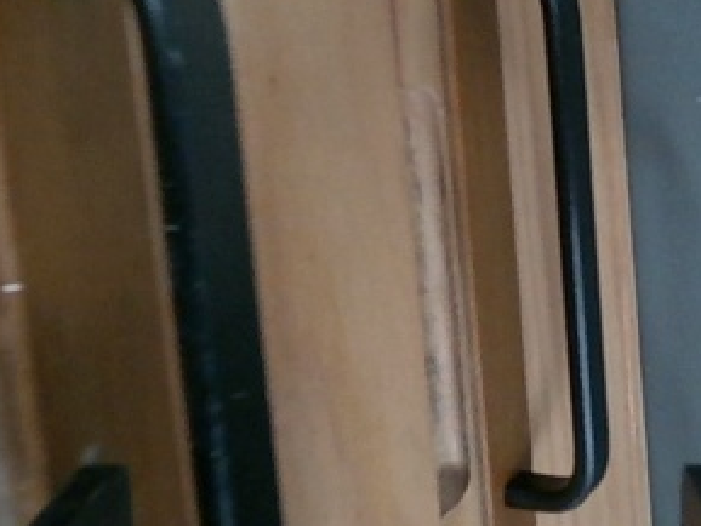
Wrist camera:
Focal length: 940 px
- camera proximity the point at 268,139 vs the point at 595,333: The point at 268,139
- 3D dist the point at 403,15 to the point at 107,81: 10.6 cm
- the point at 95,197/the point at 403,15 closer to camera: The point at 95,197
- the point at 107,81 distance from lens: 15.5 cm
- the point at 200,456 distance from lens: 13.7 cm
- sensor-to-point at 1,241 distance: 15.1 cm
